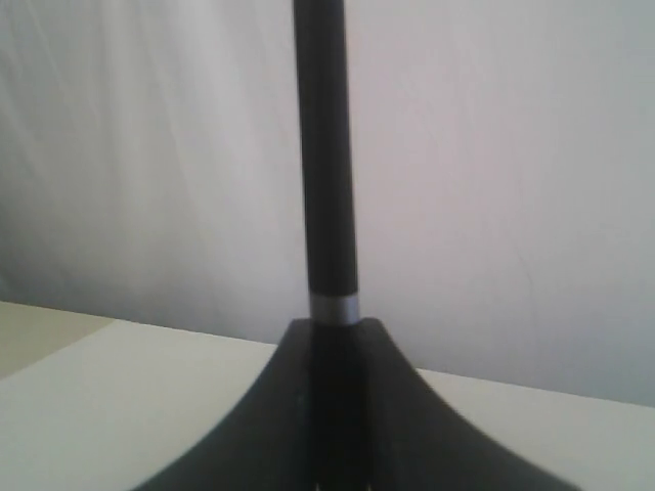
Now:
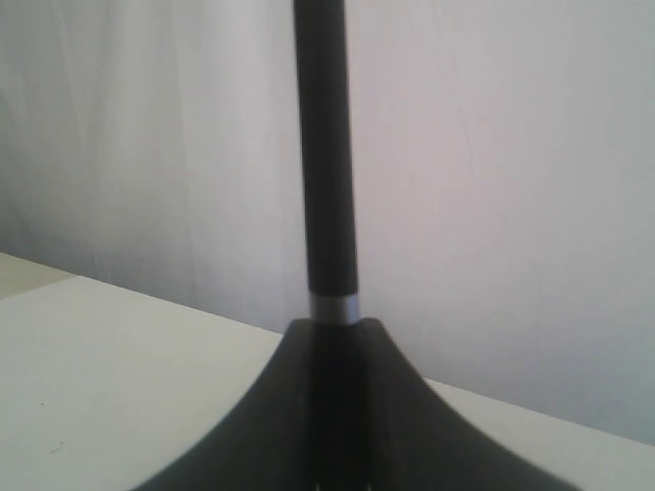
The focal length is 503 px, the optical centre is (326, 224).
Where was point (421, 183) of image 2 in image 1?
[396, 191]
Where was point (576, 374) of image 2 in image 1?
[572, 350]
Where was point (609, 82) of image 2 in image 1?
[545, 70]
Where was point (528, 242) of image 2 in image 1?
[503, 232]
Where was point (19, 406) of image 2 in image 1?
[65, 453]
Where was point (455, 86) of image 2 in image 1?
[408, 96]
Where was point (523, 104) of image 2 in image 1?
[471, 104]
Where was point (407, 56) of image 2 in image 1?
[360, 76]
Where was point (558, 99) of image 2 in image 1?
[502, 94]
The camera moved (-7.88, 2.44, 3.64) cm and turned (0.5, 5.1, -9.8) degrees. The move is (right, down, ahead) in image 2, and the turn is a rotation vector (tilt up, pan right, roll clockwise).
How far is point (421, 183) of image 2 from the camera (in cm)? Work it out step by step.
In image 1: (396, 191)
Lens distortion: small
Without the rotation = (396, 191) rotated by (-0.5, -5.1, 9.8) degrees = (355, 204)
Parallax in x = 355 - 421 = -66 px
Pixels from centre = 355 - 326 = 29 px
Depth = (focal length * move right - pixels from centre * move ahead) / parallax = (503 * (-7.88) - 29 * 3.64) / (-66) = (-3963.64 - 105.56) / (-66) = -4069.2 / (-66) = 61.7 cm
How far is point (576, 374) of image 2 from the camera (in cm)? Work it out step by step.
In image 1: (572, 350)
Lens distortion: small
Without the rotation = (572, 350) rotated by (-0.5, -5.1, 9.8) degrees = (495, 385)
Parallax in x = 495 - 576 = -81 px
Pixels from centre = 495 - 326 = 169 px
Depth = (focal length * move right - pixels from centre * move ahead) / parallax = (503 * (-7.88) - 169 * 3.64) / (-81) = (-3963.64 - 615.16) / (-81) = -4578.8 / (-81) = 56.5 cm
